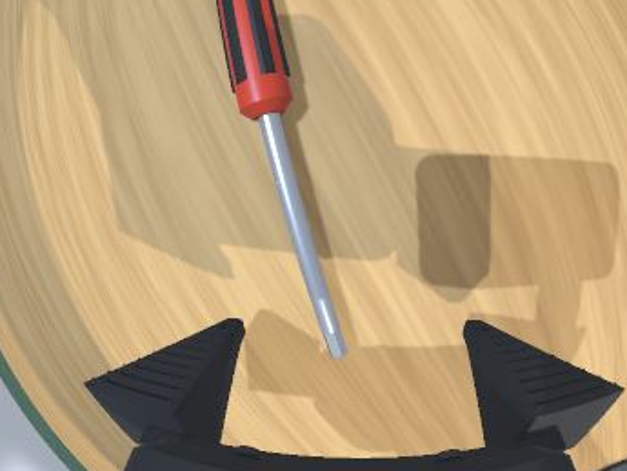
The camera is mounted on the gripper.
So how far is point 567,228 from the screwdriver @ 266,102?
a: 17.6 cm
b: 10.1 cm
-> b: 10.1 cm
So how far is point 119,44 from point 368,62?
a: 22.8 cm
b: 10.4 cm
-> b: 10.4 cm
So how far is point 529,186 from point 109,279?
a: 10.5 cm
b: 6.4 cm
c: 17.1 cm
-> c: 17.1 cm
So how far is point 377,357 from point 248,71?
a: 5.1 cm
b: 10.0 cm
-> b: 10.0 cm
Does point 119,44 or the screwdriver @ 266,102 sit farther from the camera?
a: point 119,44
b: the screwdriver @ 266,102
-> a: point 119,44
